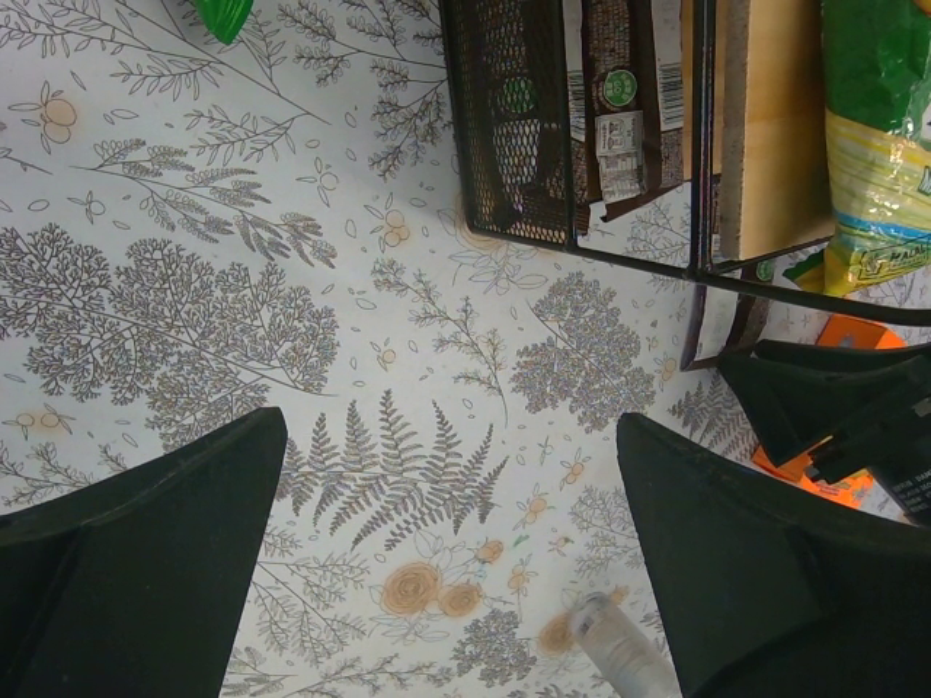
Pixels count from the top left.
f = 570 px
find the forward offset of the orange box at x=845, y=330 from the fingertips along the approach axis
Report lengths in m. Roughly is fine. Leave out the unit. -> 0.21
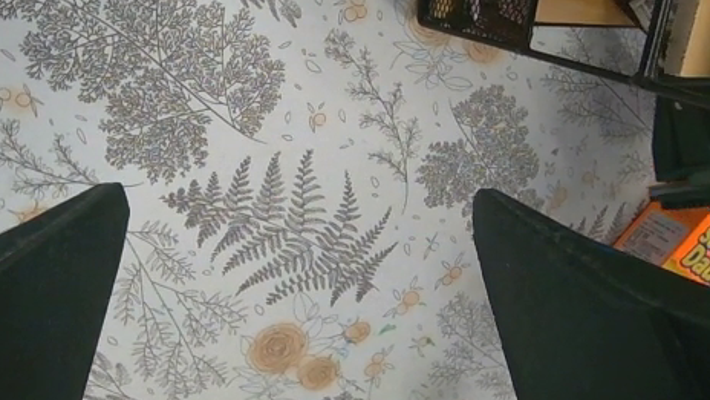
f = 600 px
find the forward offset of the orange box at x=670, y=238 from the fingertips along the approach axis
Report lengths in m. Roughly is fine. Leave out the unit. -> 0.14
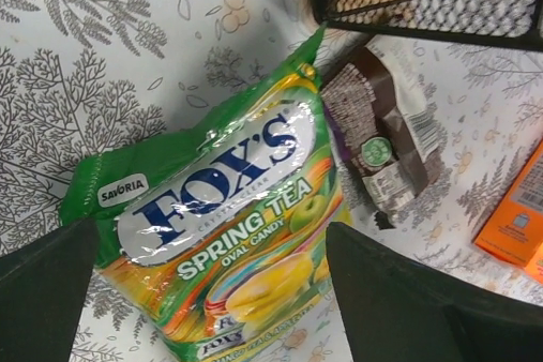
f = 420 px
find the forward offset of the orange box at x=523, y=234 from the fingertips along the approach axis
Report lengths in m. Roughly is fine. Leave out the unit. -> 0.09
